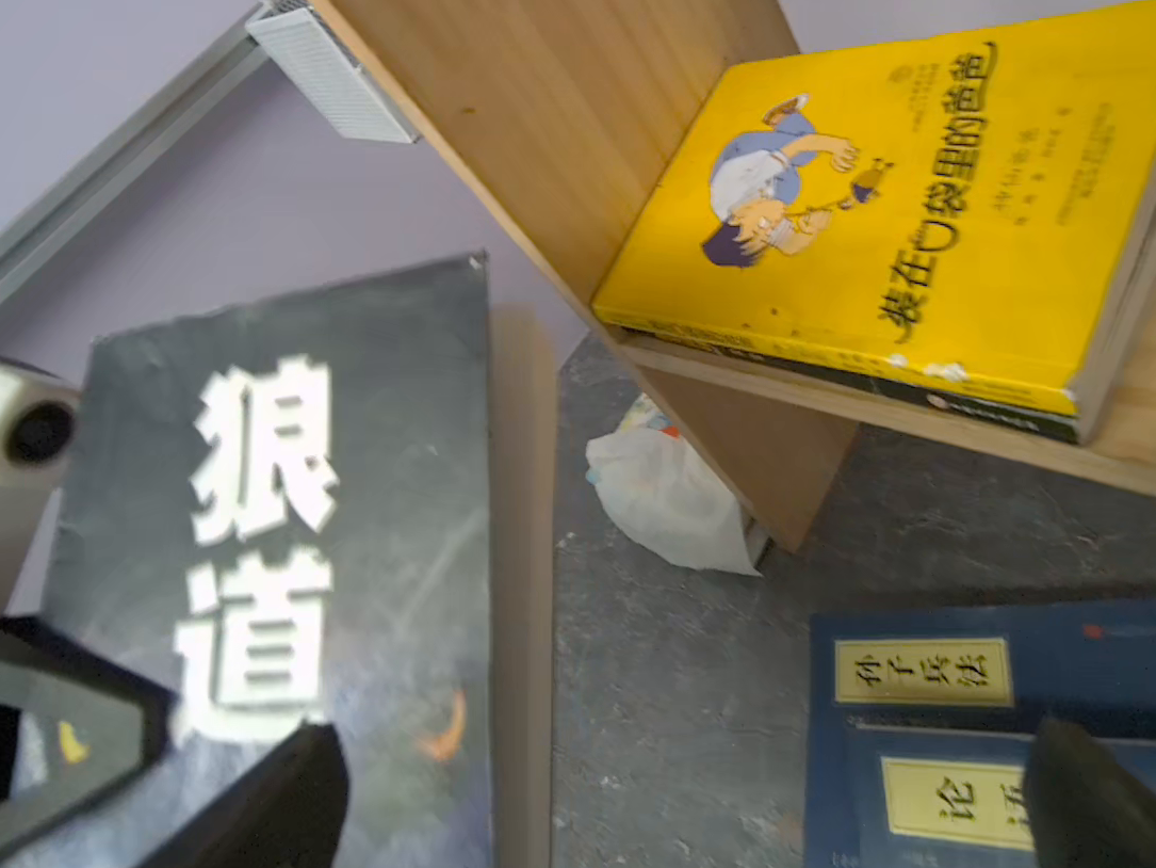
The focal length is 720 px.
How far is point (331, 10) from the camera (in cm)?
24.6
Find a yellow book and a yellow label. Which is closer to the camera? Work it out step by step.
Yellow book: pixel (910, 215), depth ~ 24.9 cm
Yellow label: pixel (945, 674), depth ~ 37.3 cm
Depths: 24.9 < 37.3
Answer: yellow book
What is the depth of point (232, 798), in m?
0.076
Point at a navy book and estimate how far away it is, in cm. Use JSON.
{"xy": [1080, 660], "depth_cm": 34.4}
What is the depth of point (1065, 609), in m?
0.358
